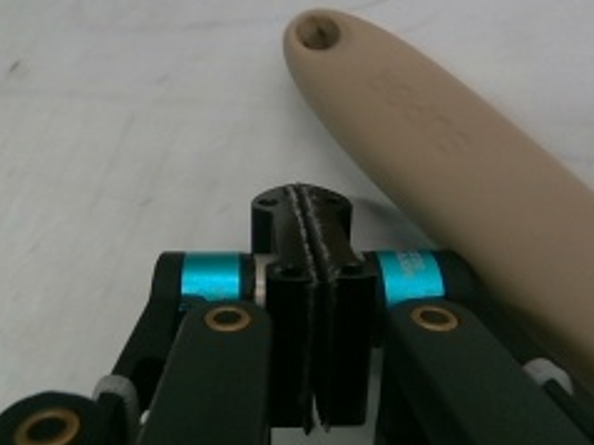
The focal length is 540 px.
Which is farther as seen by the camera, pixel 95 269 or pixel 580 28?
pixel 95 269

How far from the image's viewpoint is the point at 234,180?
128 mm

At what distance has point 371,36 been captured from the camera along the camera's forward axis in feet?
0.332

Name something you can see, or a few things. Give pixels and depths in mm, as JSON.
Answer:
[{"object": "slotted spoon", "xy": [513, 212], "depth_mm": 77}]

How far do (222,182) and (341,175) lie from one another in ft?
0.123

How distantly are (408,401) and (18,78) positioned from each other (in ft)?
0.616

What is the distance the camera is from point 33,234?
0.506 feet

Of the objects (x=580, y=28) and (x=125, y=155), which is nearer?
(x=580, y=28)

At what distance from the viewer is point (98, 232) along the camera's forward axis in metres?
0.142

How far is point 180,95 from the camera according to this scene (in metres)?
0.148

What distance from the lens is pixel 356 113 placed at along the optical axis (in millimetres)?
95

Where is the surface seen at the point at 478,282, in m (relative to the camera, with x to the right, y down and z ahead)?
(0.026, 0.008, 0.080)

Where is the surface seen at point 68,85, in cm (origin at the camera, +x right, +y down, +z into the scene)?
(-7.8, -4.6, 17.5)

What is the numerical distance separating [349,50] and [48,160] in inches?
4.33

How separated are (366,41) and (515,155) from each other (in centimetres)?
3.6

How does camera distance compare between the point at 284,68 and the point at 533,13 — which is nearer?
the point at 533,13

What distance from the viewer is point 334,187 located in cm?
10.0

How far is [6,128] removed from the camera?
0.602 ft
